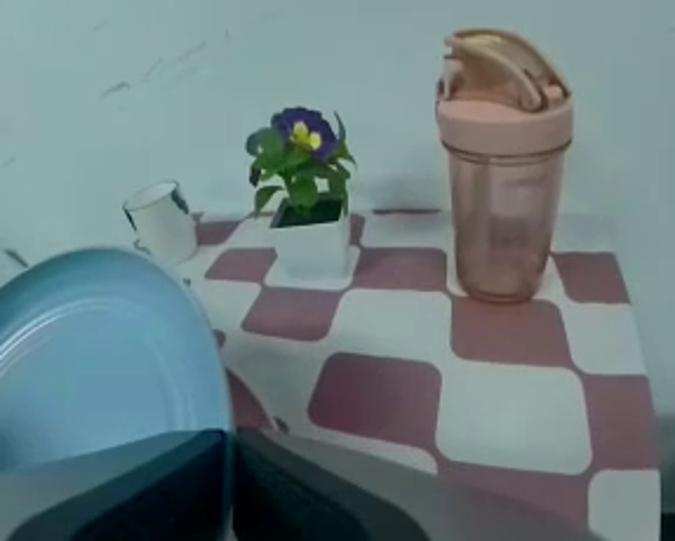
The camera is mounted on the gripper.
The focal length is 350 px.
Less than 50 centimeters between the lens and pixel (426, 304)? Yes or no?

yes

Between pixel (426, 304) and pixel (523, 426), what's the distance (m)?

approx. 0.118 meters

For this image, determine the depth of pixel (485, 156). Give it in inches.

approx. 8.4 inches

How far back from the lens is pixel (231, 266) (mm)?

approx. 385 millimeters

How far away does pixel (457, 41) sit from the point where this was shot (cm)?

approx. 20.8 centimeters

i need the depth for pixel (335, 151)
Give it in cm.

approx. 26.4 centimeters

